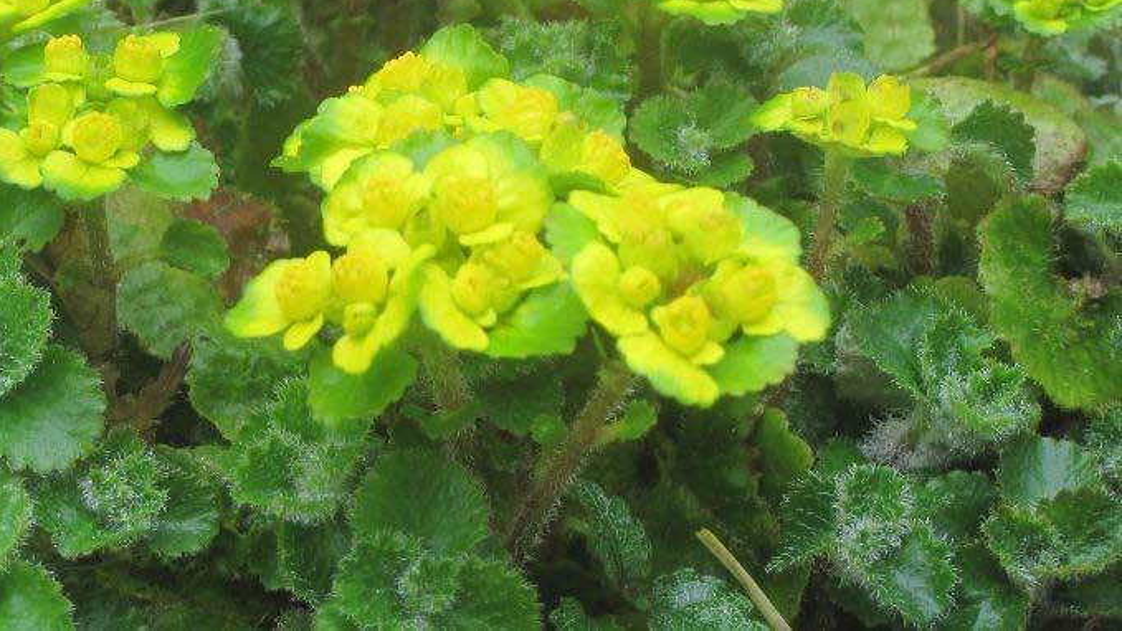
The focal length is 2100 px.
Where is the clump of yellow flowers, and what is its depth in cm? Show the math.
Location: (524, 235)
Edges: (281, 166), (827, 309)
Size in the image = √((827 - 281)² + (309 - 166)²) = 564 px
Physical size ≈ 5.6 cm
Depth = focal length · physical size / size in the image = 2100 · 5.6 / 564 = 20.9 cm
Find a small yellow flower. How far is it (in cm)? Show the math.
Location: (845, 114)
Edges: (755, 113), (916, 123)
Size in the image = √((916 - 755)² + (123 - 113)²) = 161 px
Physical size ≈ 1.8 cm
Depth = focal length · physical size / size in the image = 2100 · 1.8 / 161 = 23.5 cm
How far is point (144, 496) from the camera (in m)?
0.236
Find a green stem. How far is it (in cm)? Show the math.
Location: (565, 460)
Edges: (509, 552), (625, 364)
Size in the image = √((625 - 509)² + (552 - 364)²) = 221 px
Physical size ≈ 2.4 cm
Depth = focal length · physical size / size in the image = 2100 · 2.4 / 221 = 22.8 cm
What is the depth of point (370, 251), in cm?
20.3
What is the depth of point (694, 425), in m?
0.254
